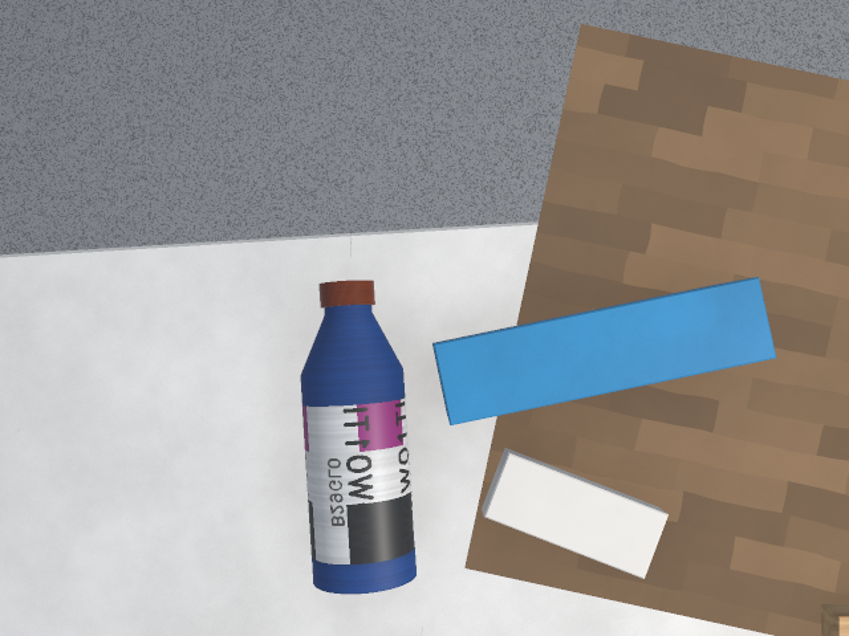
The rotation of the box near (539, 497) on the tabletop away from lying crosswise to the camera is 21°.
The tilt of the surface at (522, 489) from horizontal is 0°.
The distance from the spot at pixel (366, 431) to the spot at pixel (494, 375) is 7 centimeters.
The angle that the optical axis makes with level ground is 89°.
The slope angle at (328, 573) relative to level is 38°.
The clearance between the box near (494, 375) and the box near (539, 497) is 3 centimeters.
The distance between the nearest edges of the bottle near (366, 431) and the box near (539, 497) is 4 centimeters.
